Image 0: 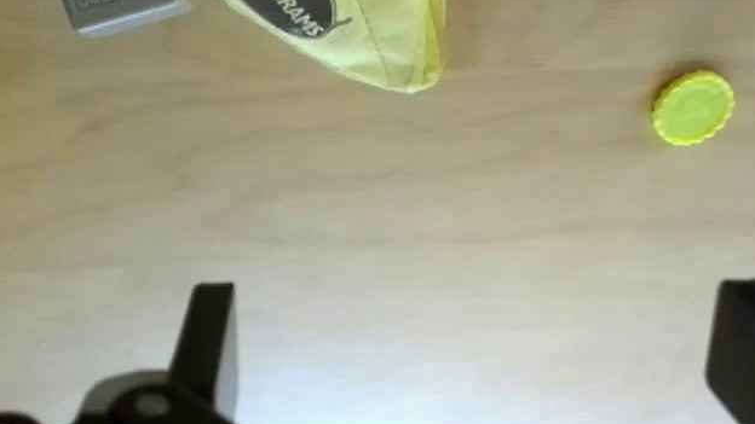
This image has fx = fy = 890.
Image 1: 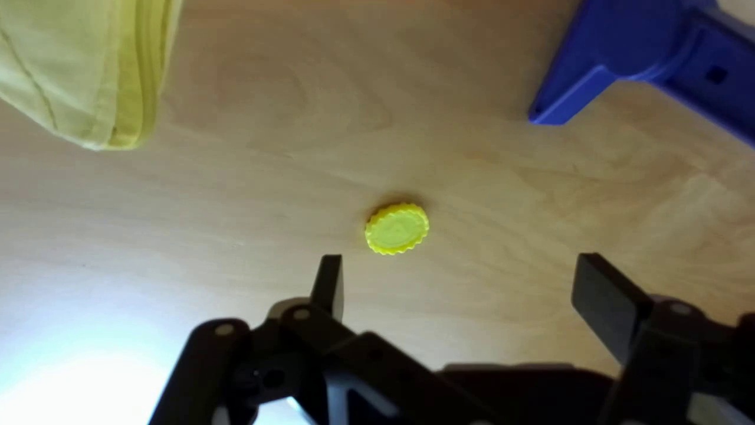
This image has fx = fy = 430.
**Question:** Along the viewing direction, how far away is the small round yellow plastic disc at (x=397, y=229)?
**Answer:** About 20.9 centimetres

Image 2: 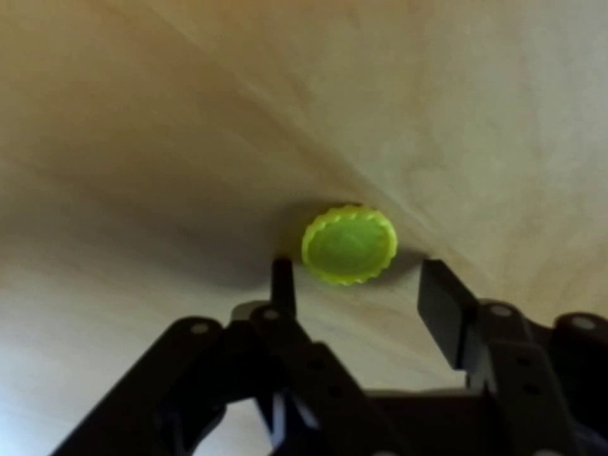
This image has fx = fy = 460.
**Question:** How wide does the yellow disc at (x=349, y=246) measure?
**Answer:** About 3.2 centimetres

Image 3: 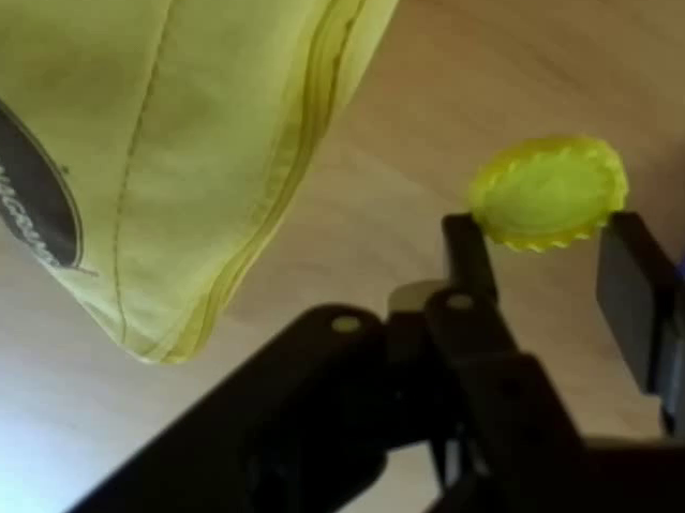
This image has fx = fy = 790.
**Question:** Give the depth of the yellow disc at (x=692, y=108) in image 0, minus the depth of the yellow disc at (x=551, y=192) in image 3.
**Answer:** 19.7 centimetres

